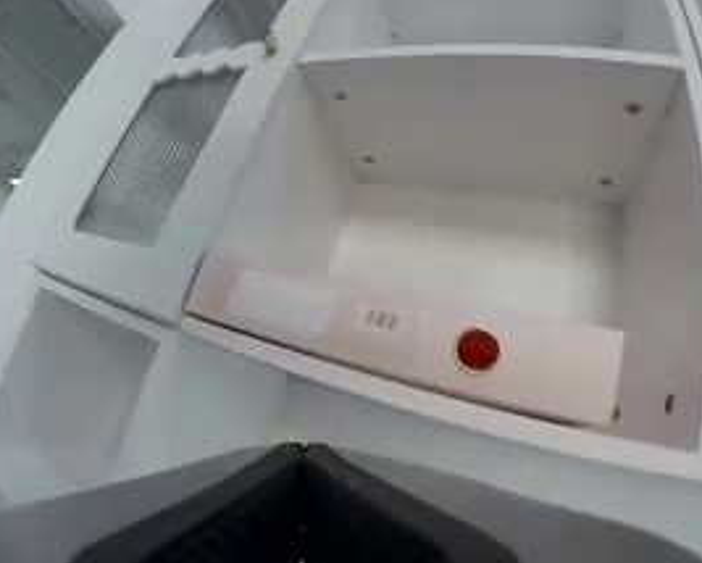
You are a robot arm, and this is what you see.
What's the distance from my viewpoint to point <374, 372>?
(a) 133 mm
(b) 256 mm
b
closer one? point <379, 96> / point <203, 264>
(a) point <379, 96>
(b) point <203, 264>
b
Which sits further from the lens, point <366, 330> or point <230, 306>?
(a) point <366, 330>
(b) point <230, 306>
b
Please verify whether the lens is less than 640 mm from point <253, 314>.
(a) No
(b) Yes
b
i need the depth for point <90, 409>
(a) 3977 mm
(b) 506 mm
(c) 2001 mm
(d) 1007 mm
b
